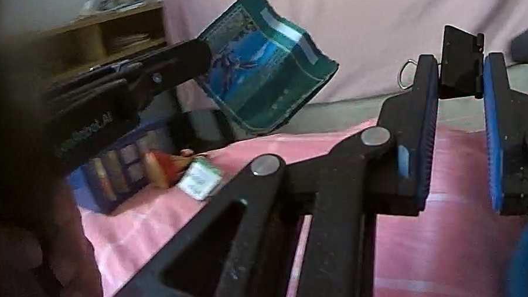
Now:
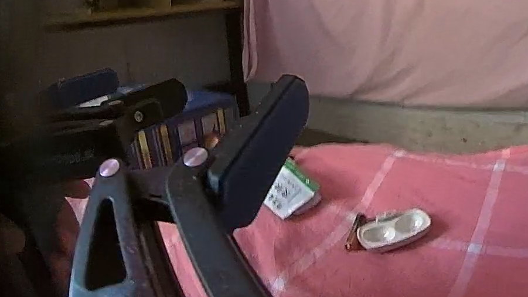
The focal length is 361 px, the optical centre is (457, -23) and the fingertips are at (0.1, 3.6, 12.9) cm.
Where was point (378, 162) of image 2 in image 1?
[266, 147]
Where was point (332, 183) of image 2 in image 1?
[234, 170]
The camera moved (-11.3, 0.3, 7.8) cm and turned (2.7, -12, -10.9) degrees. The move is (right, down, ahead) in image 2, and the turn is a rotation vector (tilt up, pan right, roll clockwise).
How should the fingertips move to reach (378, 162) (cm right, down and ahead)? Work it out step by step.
Match in image 1: (266, 147)
Lens distortion: too large to triangulate
Estimated depth ≈ 32.3 cm
Right of the camera ≈ -7.9 cm
Down from the camera ≈ 18.6 cm
Offset = (right, down, depth) − fingertips = (-7.9, 18.6, 32.3) − (0.1, 3.6, 12.9) = (-8.0, 15.0, 19.4) cm
Between the fingers? no
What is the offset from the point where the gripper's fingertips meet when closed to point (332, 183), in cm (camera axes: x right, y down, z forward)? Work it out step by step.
Match in image 1: (234, 170)
Lens distortion: too large to triangulate
Estimated depth ≈ 28.8 cm
Right of the camera ≈ -11.9 cm
Down from the camera ≈ 19.6 cm
Offset = (right, down, depth) − fingertips = (-11.9, 19.6, 28.8) − (0.1, 3.6, 12.9) = (-12.0, 16.0, 15.9) cm
Between the fingers? no
